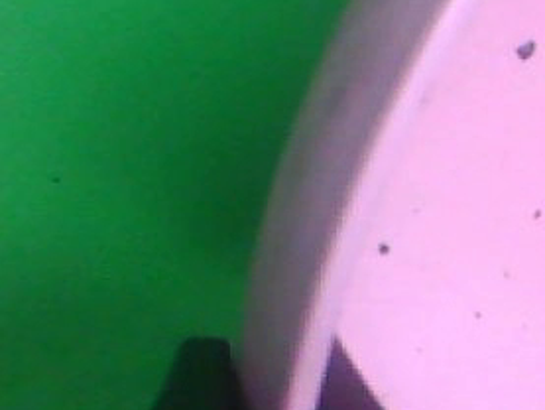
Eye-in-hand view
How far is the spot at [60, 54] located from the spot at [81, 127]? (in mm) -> roughly 17 mm
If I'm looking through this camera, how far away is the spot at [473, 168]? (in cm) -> roughly 12.4 cm
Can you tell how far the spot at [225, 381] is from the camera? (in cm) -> roughly 10.4 cm
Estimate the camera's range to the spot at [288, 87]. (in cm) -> roughly 23.7 cm
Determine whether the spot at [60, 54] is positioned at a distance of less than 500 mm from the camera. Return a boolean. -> true
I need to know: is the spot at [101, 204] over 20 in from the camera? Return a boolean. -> false
